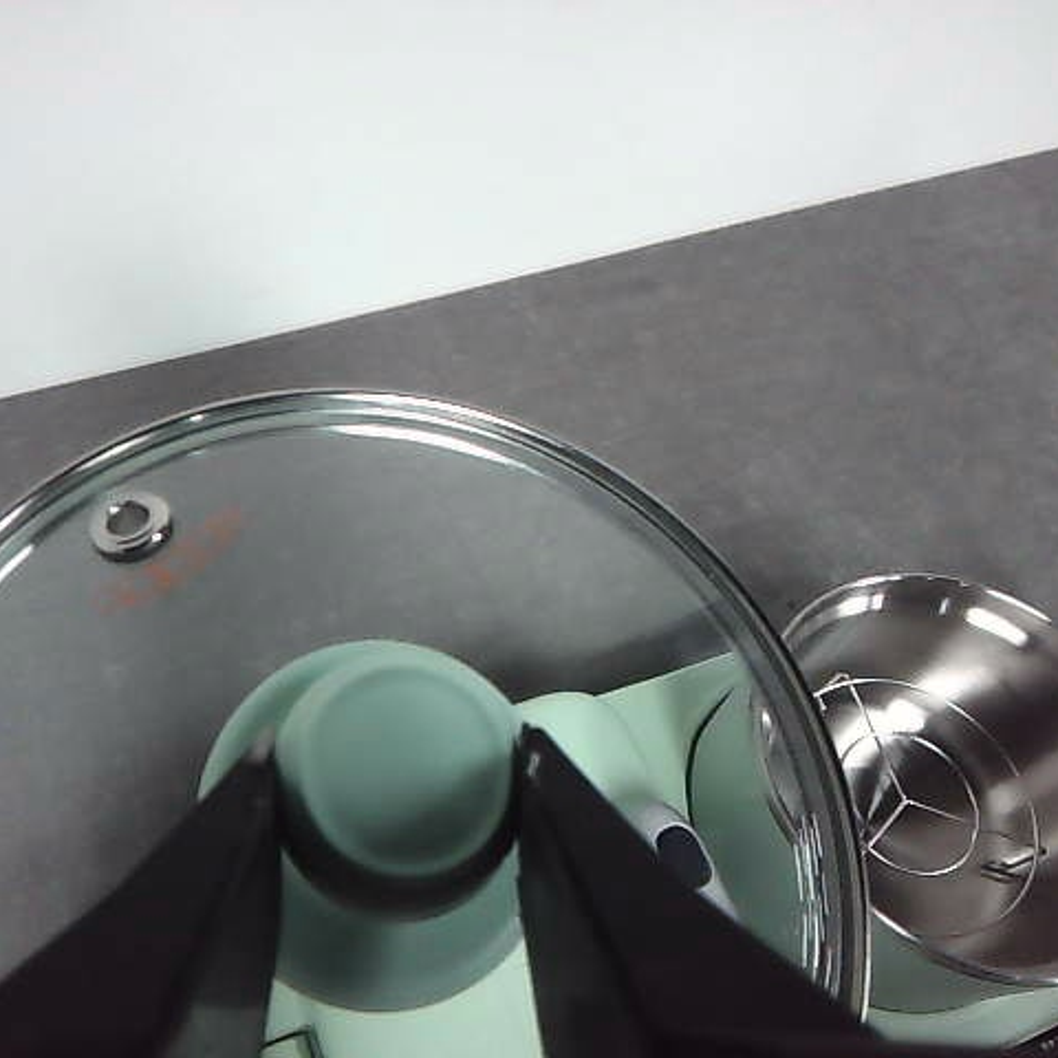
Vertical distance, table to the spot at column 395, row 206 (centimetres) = 8.2
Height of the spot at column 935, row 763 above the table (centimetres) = 7.1
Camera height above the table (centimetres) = 49.2
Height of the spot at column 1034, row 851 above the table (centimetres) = 8.1
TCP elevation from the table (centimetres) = 37.2
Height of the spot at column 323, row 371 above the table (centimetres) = 0.0
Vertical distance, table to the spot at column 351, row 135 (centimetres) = 13.8
